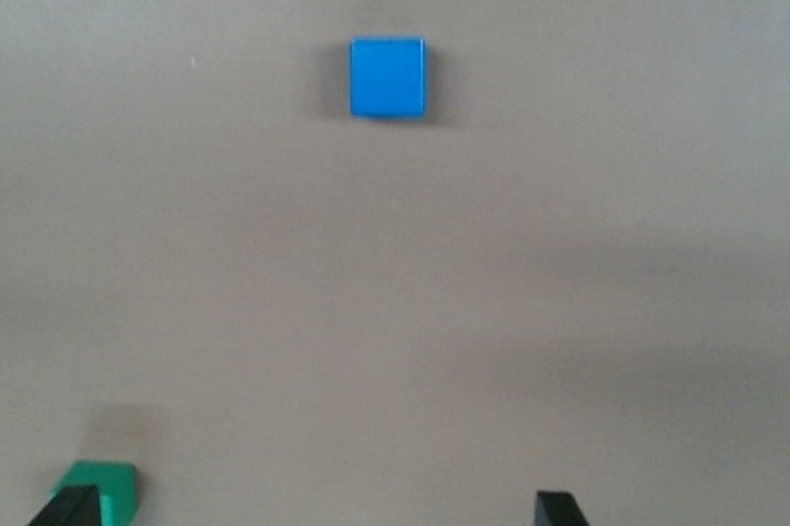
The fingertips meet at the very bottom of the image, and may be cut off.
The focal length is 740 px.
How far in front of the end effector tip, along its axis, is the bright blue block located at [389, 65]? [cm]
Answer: around 33.8cm
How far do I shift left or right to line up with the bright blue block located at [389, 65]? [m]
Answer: 0.024m right
